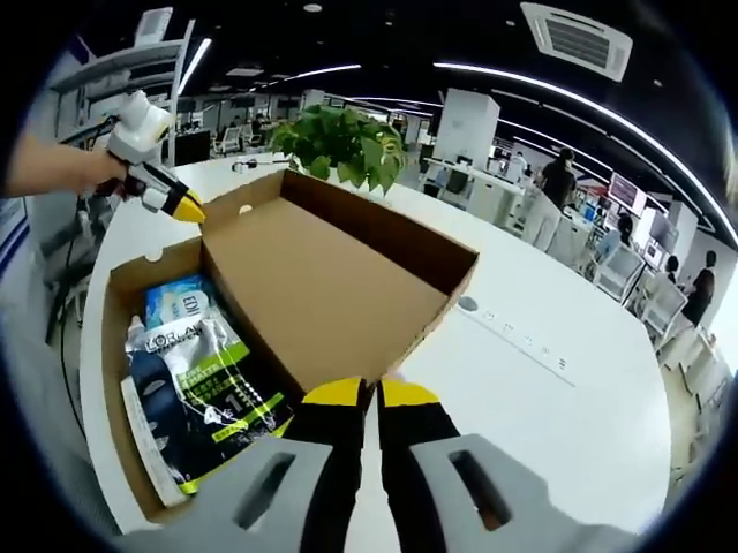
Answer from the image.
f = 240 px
Question: If I drew a straight line from the point at x=225, y=151 to the point at x=216, y=364, how long would it be (m)?
Answer: 5.60 m.

Question: depth from camera for the point at x=225, y=151
Report lengths in m.
Answer: 4.07 m.

Question: which of the point at x=216, y=364 and the point at x=253, y=248 does the camera see from farther away
Answer: The point at x=253, y=248.

Question: Depth of the point at x=314, y=345 from the viewer (m)?
Answer: 0.17 m.

Question: What's the as-the-crow-flies distance from the point at x=253, y=248 to the point at x=401, y=205 (m)?
Answer: 0.63 m.

